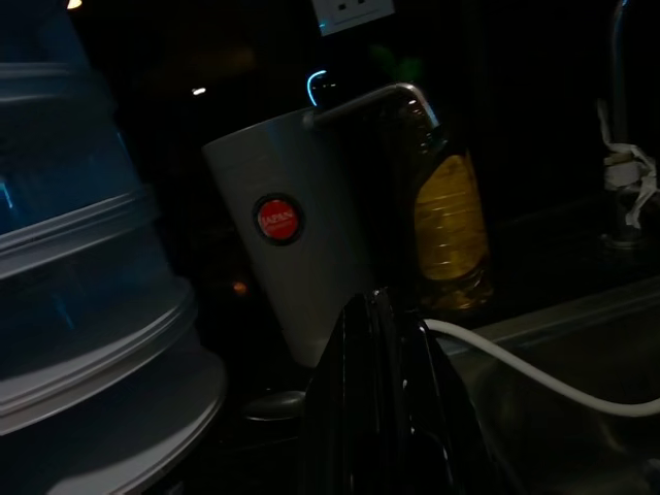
Is pixel (311, 204) farther from the camera than pixel (24, 81)? True or false?
Answer:
True.
which one is more distant pixel (555, 213) or pixel (303, 242)
Answer:
Pixel (555, 213).
Ranking pixel (265, 208) and pixel (381, 325) by distance from the camera, which comes out farther?
Answer:
Pixel (265, 208).
depth of pixel (284, 190)
Answer:
36.0 cm.
In three-dimensional space, how far apart are pixel (284, 190) and pixel (24, 81)?
Answer:
18.9 cm.
How far is pixel (555, 213) to pixel (311, 204)?
Answer:
32.1 cm.
